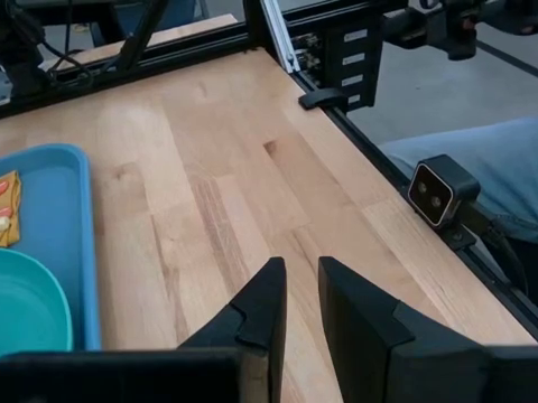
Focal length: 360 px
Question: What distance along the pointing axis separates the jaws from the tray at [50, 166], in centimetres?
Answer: 33.0 cm more.

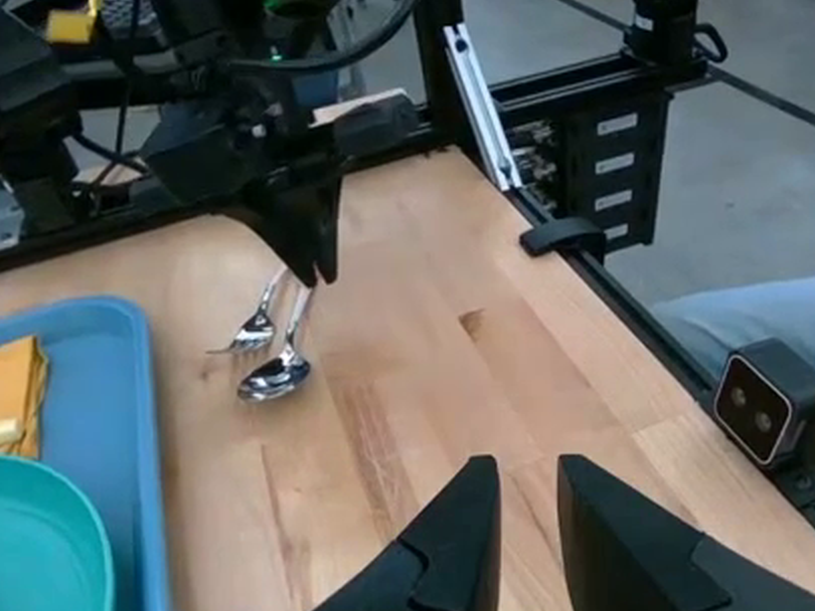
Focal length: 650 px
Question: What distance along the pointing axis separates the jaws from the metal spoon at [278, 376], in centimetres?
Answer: 26.6 cm more.

